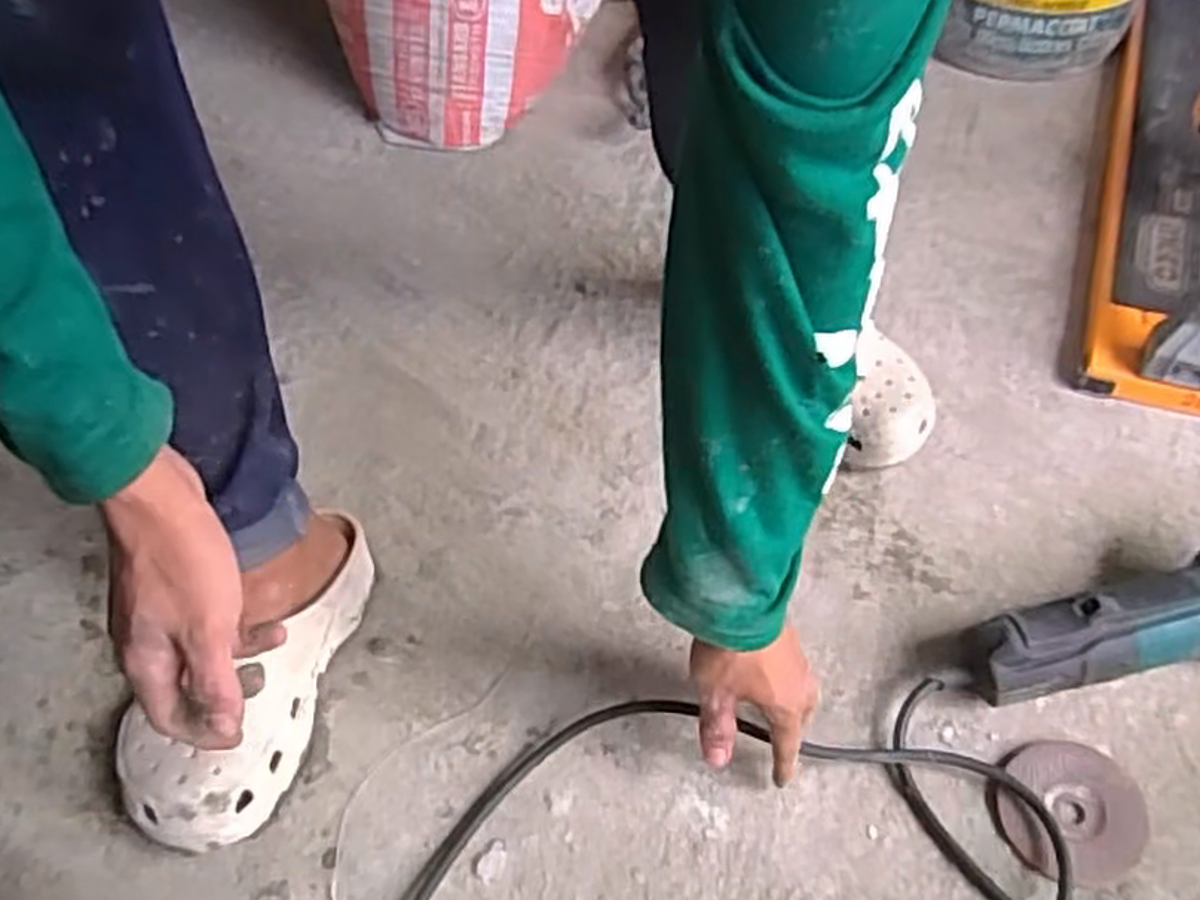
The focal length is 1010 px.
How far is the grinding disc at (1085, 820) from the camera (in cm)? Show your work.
Endpoints: (992, 814), (1148, 814)
Real size ≈ 10.6 cm
Size in pixels = 1148 - 992 = 156 px
Distance = focal length · real size / size in pixels = 1010 · 10.6 / 156 = 68.6 cm
